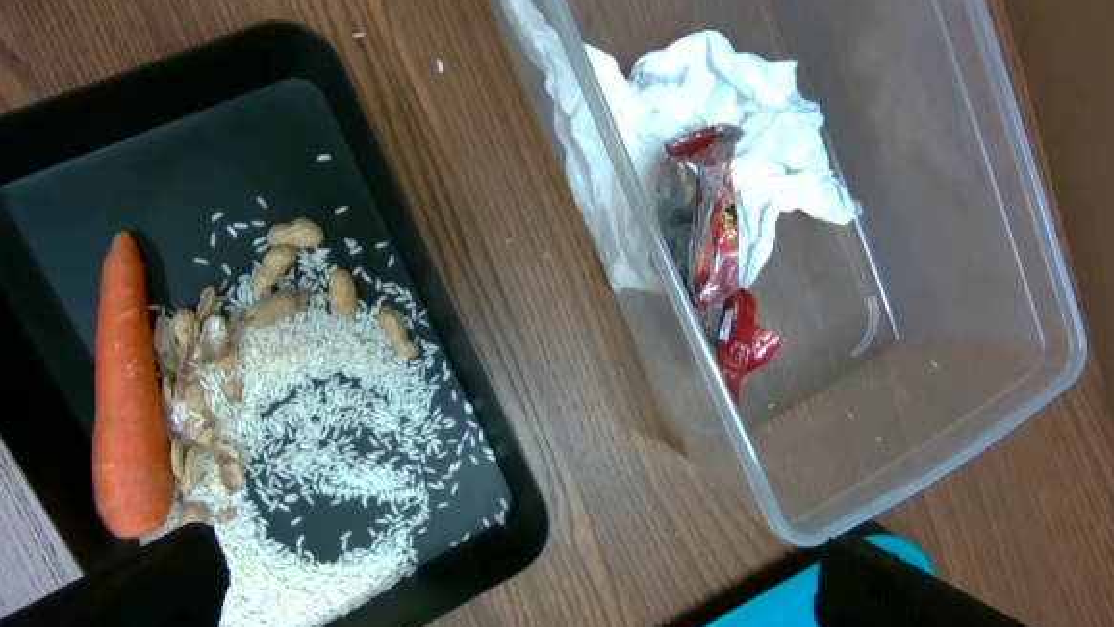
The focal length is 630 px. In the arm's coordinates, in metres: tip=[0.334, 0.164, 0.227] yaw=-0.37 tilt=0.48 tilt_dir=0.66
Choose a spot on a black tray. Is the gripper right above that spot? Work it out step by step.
Black tray: pixel (6, 306)
Spot straight below the gripper: (406, 384)
Gap right in the picture ≈ -0.175 m
Gap up in the picture ≈ 0.038 m
Picture right, in the arm's axes = (cos(yaw), sin(yaw)) = (cos(-0.37), sin(-0.37)) = (0.932, -0.362)
Picture up, in the arm's axes = (-sin(yaw), cos(yaw)) = (0.362, 0.932)
Move = gap right × picture right + gap up × picture up = -0.175 × (0.932, -0.362) + 0.038 × (0.362, 0.932) = (-0.149, 0.099) m
Goal = tip + move = (0.334, 0.164) + (-0.149, 0.099) = (0.185, 0.263) m
Distance to move = √((-0.149)² + 0.099²) = 0.179 m
Lined up (within 0.02 m)? 0.179 ≥ 0.02, so no
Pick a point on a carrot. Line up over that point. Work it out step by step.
Carrot: pixel (133, 481)
Spot straight below the gripper: (406, 384)
Gap right in the picture ≈ -0.119 m
Gap up in the picture ≈ -0.036 m
Picture right, in the arm's axes = (cos(yaw), sin(yaw)) = (cos(-0.37), sin(-0.37)) = (0.932, -0.362)
Picture up, in the arm's axes = (-sin(yaw), cos(yaw)) = (0.362, 0.932)
Move = gap right × picture right + gap up × picture up = -0.119 × (0.932, -0.362) + (-0.036) × (0.362, 0.932) = (-0.124, 0.010) m
Goal = tip + move = (0.334, 0.164) + (-0.124, 0.010) = (0.210, 0.174) m
Distance to move = √((-0.124)² + 0.010²) = 0.124 m
Lined up before the move (within 0.02 m)? 0.124 ≥ 0.02, so no
